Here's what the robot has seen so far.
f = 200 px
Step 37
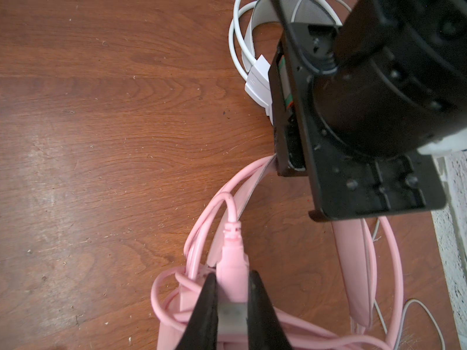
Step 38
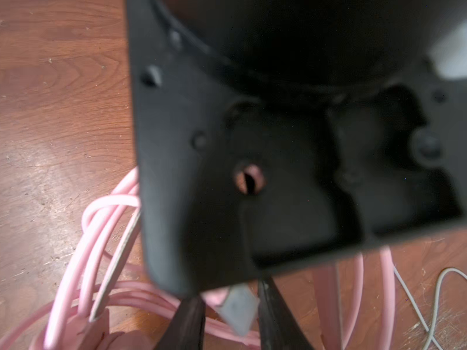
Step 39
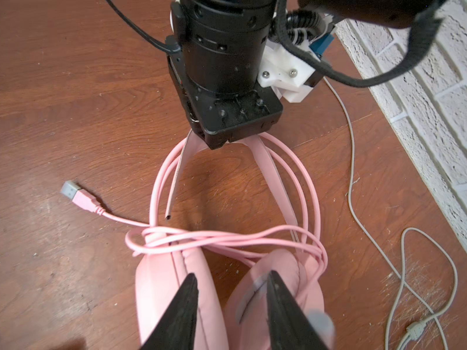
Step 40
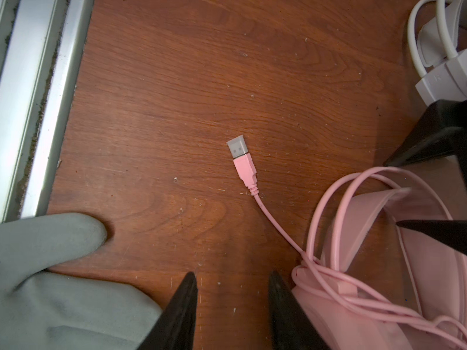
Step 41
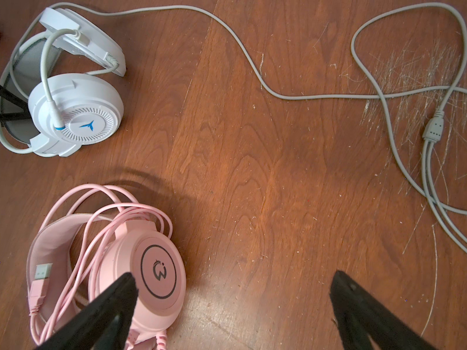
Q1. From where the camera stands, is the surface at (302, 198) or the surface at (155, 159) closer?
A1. the surface at (302, 198)

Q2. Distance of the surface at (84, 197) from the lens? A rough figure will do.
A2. 11 in

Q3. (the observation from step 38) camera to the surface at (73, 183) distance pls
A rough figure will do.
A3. 7 in

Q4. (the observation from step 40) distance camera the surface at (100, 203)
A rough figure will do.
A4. 6 in

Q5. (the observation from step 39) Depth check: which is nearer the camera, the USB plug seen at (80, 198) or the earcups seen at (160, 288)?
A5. the earcups

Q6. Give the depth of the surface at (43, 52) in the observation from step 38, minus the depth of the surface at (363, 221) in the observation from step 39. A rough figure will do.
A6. -6 in

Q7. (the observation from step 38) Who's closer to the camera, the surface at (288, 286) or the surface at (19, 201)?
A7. the surface at (19, 201)

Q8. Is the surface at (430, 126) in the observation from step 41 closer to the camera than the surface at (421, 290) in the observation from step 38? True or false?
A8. true

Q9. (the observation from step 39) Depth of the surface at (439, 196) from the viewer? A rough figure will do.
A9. 17 in

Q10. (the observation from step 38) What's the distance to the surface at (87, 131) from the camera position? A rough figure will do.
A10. 7 in

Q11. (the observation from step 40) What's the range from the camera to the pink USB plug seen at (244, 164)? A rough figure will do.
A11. 7 in

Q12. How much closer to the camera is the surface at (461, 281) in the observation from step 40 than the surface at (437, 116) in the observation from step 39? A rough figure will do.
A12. 8 in

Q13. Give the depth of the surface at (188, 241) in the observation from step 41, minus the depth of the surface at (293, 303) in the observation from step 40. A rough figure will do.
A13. 8 in

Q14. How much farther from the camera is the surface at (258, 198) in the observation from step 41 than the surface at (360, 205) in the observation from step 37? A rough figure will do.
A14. 7 in

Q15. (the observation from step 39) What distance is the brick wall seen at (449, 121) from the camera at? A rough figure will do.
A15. 15 in

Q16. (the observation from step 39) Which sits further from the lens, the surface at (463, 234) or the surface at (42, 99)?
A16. the surface at (463, 234)

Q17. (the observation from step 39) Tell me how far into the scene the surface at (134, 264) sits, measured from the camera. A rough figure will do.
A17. 9 in

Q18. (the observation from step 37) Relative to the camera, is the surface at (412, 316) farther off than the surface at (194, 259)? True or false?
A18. true

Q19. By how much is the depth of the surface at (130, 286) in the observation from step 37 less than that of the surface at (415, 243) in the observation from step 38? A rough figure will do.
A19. 3 in

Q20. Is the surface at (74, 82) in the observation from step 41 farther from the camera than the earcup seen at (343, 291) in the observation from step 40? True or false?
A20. true

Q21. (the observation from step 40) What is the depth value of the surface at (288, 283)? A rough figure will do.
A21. 8 in

